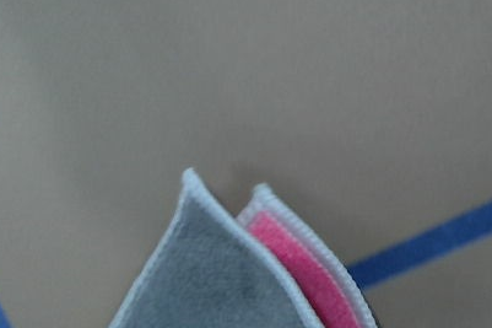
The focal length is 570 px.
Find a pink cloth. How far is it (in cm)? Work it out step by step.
Pixel: (320, 288)
Endpoints: (315, 311), (342, 292)
Apparent size = sqrt((342 - 315)**2 + (311 - 292)**2) = 33 px
Actual size ~ 1.1 cm
Distance from the camera = focal length * actual size / apparent size = 570 * 1.1 / 33 = 19.0 cm
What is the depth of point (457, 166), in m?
0.188
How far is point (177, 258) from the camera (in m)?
0.203
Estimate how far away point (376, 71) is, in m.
0.190
